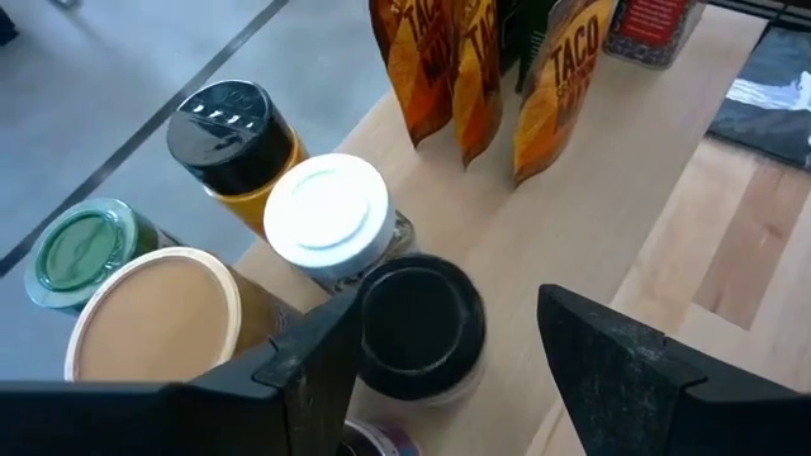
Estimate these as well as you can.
**Is the tan-lidded jar located at [175, 314] within 50 millimetres of the gripper's line of approach?**
Nope.

